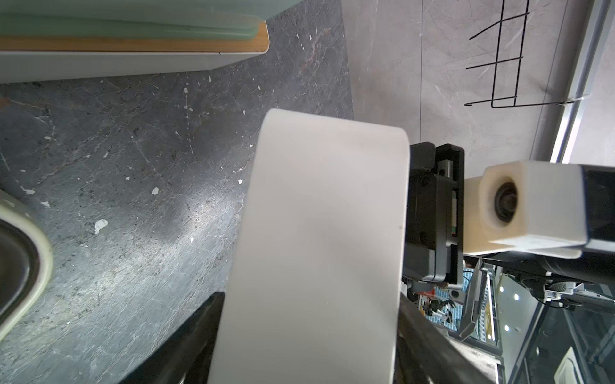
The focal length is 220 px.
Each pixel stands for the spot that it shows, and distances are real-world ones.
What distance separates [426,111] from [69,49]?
705 mm

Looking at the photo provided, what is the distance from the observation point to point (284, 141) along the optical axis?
0.081 m

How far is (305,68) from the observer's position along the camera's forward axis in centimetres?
44.1

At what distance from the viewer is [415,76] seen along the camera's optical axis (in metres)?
0.598

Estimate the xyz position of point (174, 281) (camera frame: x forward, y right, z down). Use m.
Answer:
(0.255, -0.157, 0.108)

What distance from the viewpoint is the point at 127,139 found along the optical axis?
0.686 ft

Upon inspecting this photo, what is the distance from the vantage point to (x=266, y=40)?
0.732 ft

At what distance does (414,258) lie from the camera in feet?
0.467

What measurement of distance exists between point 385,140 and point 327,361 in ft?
0.236

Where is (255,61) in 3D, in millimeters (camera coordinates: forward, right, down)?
(332, -80, -177)

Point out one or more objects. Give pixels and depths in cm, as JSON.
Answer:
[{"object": "pale green box", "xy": [133, 20], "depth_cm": 12.7}, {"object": "white box", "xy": [316, 249], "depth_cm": 7.2}]

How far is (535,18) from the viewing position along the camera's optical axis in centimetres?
43.8

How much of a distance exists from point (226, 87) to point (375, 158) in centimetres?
28.0

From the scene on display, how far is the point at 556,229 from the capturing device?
0.082 meters

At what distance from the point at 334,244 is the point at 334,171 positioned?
24 mm

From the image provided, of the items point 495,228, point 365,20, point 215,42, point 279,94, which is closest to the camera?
point 495,228

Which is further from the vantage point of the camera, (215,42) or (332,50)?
(332,50)

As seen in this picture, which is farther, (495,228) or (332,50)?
(332,50)
